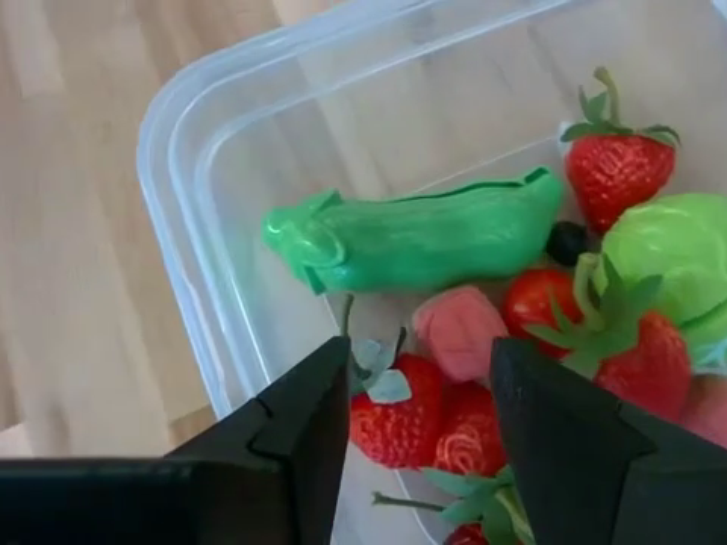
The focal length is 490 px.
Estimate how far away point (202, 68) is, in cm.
19.3
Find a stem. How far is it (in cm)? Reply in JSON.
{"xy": [379, 500], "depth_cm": 15.5}
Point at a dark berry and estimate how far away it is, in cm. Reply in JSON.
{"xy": [568, 242], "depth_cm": 16.1}
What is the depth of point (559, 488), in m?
0.074
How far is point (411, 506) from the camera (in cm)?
15.3
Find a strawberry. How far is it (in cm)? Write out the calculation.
Position in the image: (470, 454)
Edge pixels: (467, 474), (482, 386)
Span in pixels = sqrt((482 - 467)^2 + (474 - 386)^2) = 89 px
Actual span ≈ 2.6 cm
Depth = focal length * actual span / span in pixels = 490 * 2.6 / 89 = 14.3 cm
